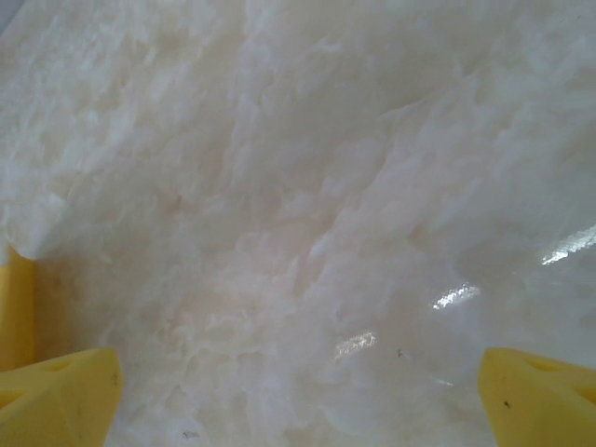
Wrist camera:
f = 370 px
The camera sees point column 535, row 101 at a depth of 6 inches.
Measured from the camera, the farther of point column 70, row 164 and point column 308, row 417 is point column 70, row 164.
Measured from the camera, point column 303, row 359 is 8 inches away.
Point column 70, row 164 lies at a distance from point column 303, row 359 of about 11 inches.
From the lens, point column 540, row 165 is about 6 inches away.
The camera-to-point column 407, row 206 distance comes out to 7 inches.
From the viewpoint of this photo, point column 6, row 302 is 11 inches away.
